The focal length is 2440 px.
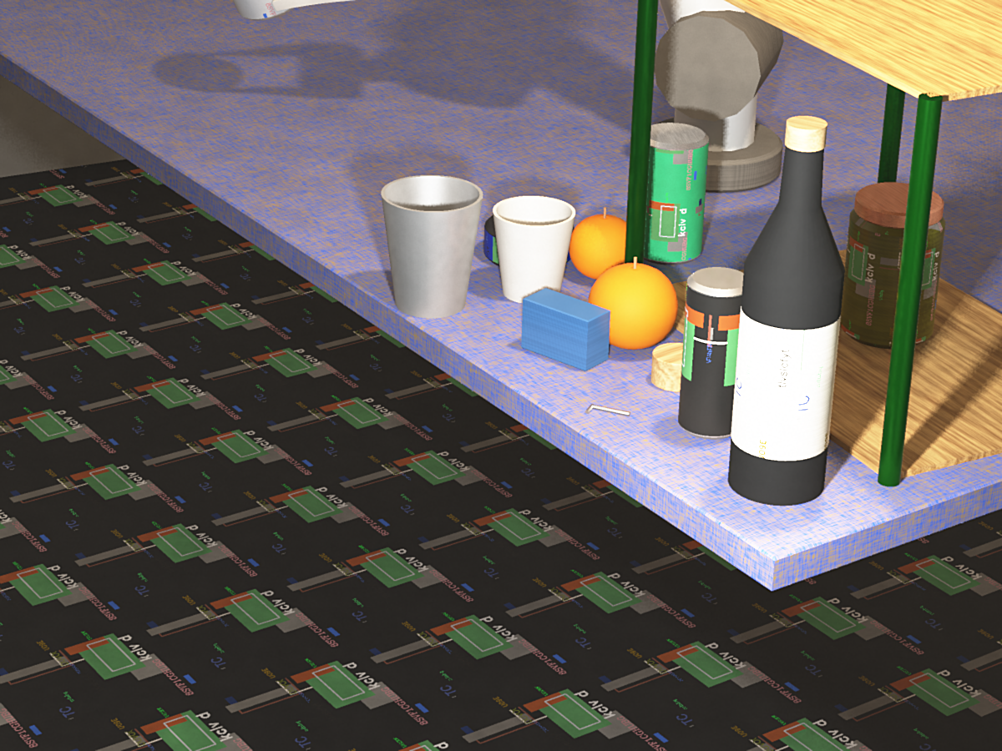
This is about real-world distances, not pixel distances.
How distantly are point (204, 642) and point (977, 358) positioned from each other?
140.3 centimetres

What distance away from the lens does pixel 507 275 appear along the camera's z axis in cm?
222.1

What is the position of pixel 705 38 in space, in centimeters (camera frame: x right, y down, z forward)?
(20.3, -33.6, 243.1)

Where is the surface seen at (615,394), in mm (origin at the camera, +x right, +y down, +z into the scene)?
(97, 16, 2062)

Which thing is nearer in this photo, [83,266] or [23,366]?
[23,366]

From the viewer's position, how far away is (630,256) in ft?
7.281

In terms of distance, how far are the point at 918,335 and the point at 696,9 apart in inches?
18.82

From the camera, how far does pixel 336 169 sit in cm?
251.8

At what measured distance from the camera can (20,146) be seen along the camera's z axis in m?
4.700

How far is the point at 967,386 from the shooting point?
2081 millimetres

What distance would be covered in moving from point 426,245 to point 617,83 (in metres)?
0.702

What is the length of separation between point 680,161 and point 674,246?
86 millimetres

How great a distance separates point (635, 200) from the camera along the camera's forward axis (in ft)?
7.201

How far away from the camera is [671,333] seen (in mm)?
2176

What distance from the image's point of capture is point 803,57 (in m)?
2.890

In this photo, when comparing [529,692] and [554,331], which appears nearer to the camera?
[554,331]

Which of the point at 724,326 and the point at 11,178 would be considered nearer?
the point at 724,326
